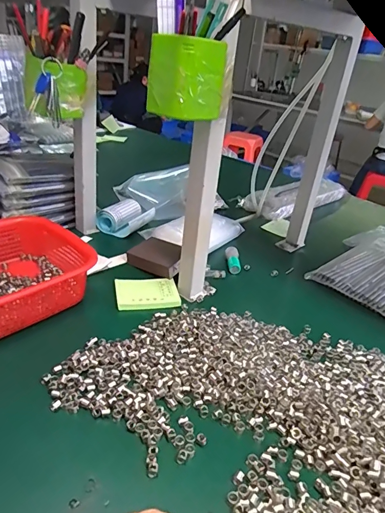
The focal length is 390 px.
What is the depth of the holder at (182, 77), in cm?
44.7
